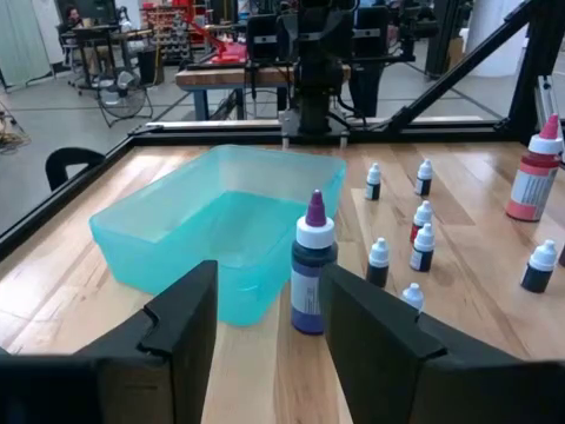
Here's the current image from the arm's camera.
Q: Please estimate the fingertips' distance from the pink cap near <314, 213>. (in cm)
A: approximately 16.4 centimeters
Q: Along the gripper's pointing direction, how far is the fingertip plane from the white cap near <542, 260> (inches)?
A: approximately 7.9 inches
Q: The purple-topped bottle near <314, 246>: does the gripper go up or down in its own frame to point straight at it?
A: down
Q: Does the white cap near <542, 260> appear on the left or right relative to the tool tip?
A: right
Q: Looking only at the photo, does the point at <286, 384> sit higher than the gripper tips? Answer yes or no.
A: no
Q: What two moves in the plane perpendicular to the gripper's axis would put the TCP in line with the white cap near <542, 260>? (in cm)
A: 25.2 centimeters right / 9.3 centimeters down
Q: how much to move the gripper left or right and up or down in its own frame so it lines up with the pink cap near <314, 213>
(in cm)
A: 4.1 centimeters right / 3.4 centimeters down
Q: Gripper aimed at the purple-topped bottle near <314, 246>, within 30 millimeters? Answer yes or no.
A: no
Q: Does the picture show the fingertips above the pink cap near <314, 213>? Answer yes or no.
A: no
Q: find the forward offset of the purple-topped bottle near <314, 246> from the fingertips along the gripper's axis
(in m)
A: approximately 0.147 meters
